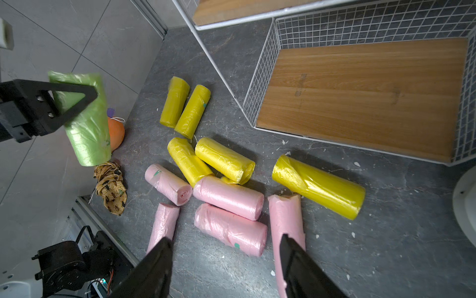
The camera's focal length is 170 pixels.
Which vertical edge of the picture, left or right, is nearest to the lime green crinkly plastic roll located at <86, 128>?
left

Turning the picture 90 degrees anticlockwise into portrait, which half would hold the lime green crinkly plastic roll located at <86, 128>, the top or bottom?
bottom

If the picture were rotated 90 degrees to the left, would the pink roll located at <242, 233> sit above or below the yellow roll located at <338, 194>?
below

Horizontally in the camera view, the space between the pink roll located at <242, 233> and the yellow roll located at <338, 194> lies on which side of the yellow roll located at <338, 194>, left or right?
left

